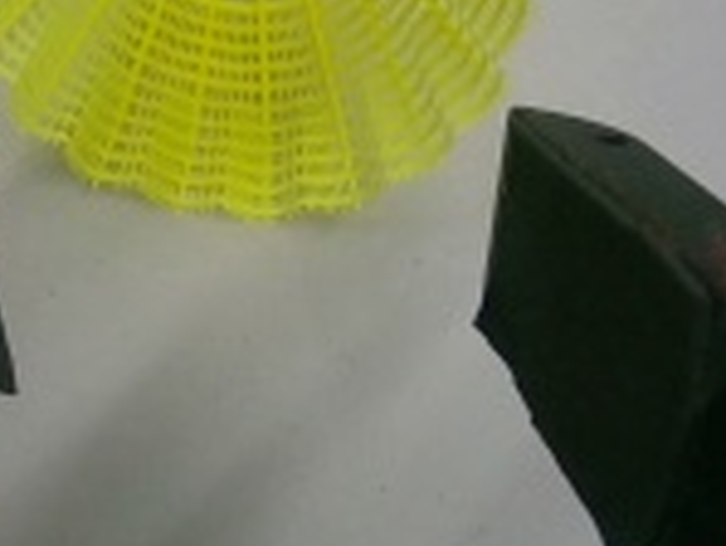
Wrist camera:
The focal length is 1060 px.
[request] Which is at less depth: pixel (119, 519) or pixel (202, 177)?
[reply] pixel (119, 519)
[request] depth from camera for pixel (104, 236)
Round it.
[reply] about 0.14 meters
[request] Along the viewing direction, how far away is pixel (255, 119)? Round it.
[reply] about 0.15 meters
[request] Please report the distance between the lens and pixel (51, 251). Round it.
[reply] about 0.14 meters
[request] Camera-to-pixel (231, 382) range? Round it.
[reply] about 0.14 meters
